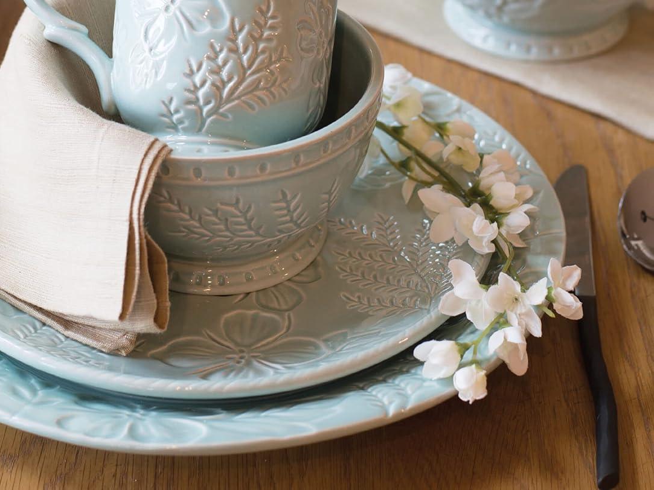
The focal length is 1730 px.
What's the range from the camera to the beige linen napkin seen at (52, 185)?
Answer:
67.1 centimetres
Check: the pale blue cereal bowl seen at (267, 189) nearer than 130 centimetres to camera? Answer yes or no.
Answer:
yes
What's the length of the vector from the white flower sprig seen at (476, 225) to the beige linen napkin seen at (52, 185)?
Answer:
17.0 centimetres
